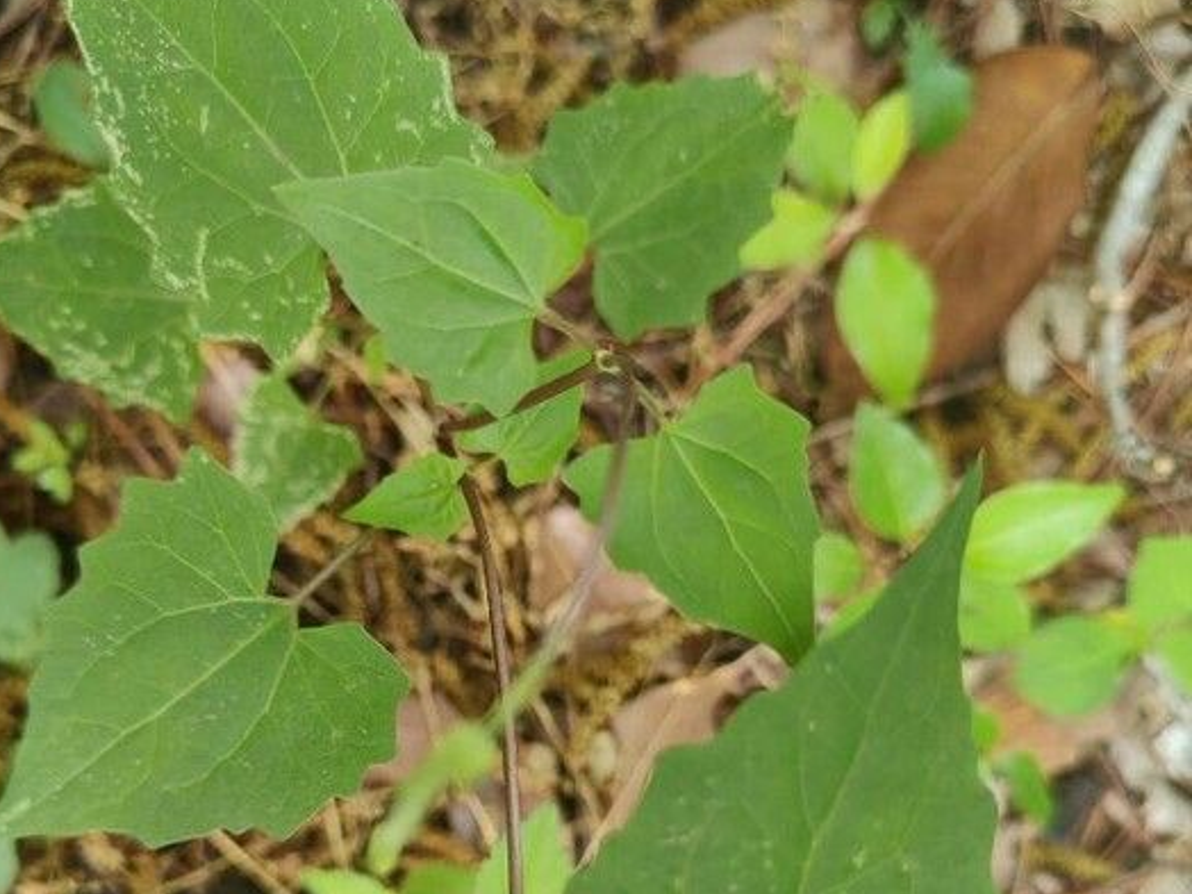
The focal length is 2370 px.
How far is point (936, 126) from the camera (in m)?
0.327
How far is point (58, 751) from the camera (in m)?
0.238
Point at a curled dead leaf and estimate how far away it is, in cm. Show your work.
Location: (988, 205)
Edge pixels: (838, 410), (1074, 51)
Apparent size = sqrt((1074 - 838)^2 + (410 - 51)^2) = 430 px
Real size: about 6.0 cm
Distance = focal length * real size / apparent size = 2370 * 6.0 / 430 = 33.1 cm
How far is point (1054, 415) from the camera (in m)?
0.334
